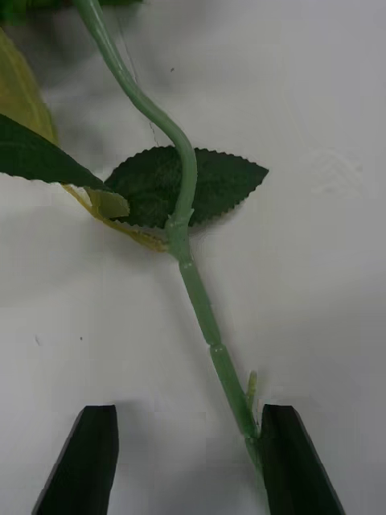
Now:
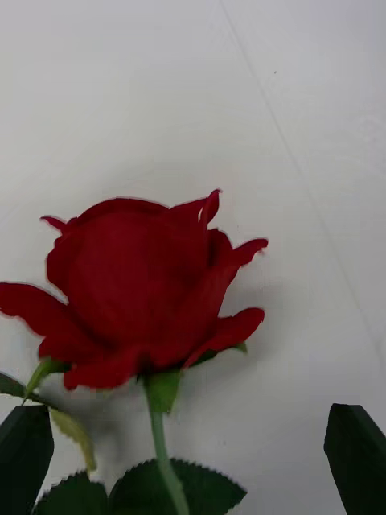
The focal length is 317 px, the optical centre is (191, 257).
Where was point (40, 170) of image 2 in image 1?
out of view
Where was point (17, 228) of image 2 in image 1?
out of view
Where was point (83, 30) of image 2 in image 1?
out of view
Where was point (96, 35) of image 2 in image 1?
out of view
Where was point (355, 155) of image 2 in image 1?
[297, 214]
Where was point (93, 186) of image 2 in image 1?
out of view
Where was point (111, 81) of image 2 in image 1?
out of view
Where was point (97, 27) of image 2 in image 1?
out of view
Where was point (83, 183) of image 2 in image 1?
out of view
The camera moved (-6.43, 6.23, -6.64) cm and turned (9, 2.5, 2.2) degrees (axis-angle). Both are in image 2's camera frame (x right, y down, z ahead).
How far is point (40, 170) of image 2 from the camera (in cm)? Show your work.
In image 1: out of view, so can't triangulate
Depth by eye ~ 16.2 cm
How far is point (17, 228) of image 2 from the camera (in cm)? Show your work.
In image 1: out of view, so can't triangulate
Depth by eye ~ 15.5 cm
